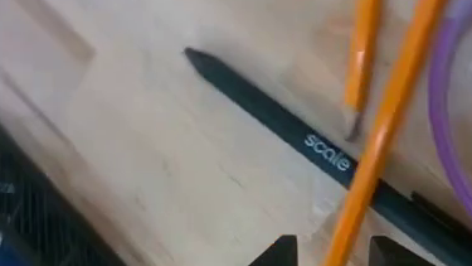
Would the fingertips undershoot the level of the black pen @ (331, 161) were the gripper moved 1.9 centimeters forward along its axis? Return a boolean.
True
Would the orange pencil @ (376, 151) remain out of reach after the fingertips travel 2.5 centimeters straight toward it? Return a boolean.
True
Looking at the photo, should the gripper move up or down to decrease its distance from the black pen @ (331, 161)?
Up
